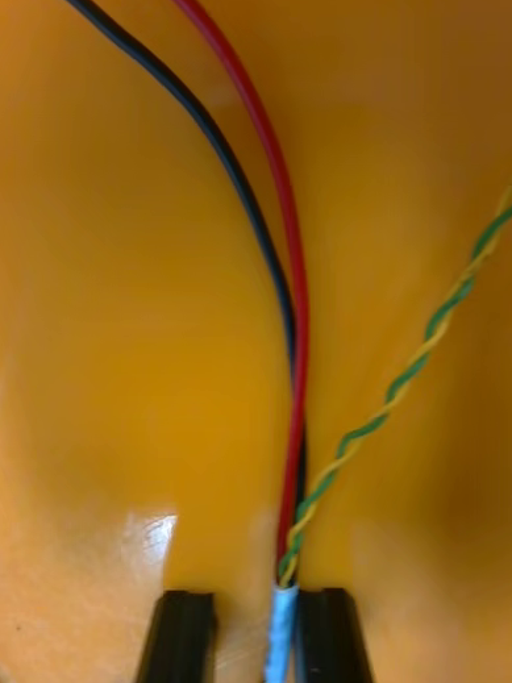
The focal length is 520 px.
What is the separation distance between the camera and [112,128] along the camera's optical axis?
0.071 m

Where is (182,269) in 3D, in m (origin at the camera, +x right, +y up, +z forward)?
(-0.011, 0.011, 0.077)

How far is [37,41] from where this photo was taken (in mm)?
68

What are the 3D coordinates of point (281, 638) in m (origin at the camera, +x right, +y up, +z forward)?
(0.005, -0.057, 0.098)

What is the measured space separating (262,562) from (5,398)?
53mm

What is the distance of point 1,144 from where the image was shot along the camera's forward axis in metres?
0.072

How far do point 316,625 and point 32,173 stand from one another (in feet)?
0.284

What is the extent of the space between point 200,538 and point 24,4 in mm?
85

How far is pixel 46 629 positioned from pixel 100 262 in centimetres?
7.7

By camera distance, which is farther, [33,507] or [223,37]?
[33,507]

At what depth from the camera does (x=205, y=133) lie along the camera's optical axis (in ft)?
0.228

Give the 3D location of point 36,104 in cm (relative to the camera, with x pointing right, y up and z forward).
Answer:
(-3.0, 3.2, 7.0)

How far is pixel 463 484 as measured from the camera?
3.38 inches

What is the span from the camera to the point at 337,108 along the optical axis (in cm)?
6.8

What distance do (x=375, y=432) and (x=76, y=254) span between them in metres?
0.054

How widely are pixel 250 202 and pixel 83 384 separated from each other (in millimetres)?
40

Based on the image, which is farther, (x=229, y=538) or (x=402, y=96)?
(x=229, y=538)

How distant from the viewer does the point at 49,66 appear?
69mm

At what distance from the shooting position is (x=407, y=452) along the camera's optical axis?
0.277 ft

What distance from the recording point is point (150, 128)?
0.070 meters
